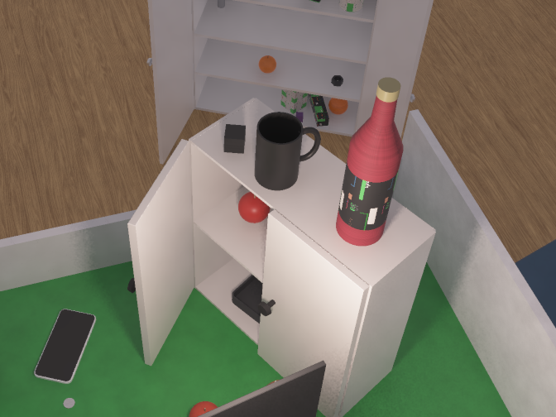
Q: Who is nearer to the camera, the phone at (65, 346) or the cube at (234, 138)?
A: the cube
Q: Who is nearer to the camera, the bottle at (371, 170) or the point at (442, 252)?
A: the bottle at (371, 170)
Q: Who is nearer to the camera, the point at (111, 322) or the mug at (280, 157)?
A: the mug at (280, 157)
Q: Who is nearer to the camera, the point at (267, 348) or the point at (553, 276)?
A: the point at (267, 348)
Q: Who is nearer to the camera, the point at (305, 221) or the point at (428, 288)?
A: the point at (305, 221)
